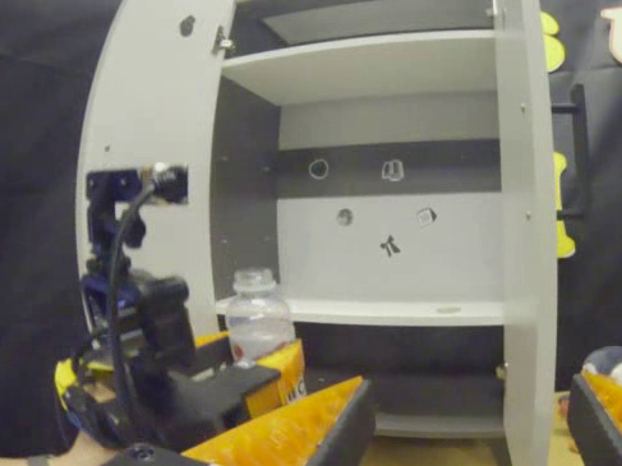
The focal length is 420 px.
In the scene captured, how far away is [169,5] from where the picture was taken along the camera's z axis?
502 mm

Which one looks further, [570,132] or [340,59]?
[570,132]

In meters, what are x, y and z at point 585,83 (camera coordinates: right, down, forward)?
(0.699, -0.469, 0.842)

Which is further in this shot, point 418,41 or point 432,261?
point 432,261

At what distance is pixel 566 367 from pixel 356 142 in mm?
872

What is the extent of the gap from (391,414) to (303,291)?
1.195 feet

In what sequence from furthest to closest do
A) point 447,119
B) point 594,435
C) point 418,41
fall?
point 447,119 → point 418,41 → point 594,435

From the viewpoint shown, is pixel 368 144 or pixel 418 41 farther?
pixel 368 144

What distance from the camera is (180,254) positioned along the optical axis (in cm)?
61.1

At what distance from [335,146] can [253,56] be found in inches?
12.07

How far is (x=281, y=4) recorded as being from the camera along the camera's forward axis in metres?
0.664

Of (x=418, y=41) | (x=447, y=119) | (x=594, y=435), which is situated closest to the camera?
(x=594, y=435)

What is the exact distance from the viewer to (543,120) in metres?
0.236

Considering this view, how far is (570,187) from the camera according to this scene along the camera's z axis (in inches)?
33.71

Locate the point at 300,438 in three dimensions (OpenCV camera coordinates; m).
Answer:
(-0.009, 0.070, 0.112)

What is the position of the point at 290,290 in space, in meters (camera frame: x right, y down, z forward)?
(-0.050, 0.143, 0.912)

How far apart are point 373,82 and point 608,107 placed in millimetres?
657

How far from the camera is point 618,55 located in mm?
801

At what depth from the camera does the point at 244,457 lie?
0.099m

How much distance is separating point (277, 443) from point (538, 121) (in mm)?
262

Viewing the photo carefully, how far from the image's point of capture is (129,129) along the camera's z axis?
0.495m

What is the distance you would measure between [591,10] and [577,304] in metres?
1.019

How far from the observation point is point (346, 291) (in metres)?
0.863
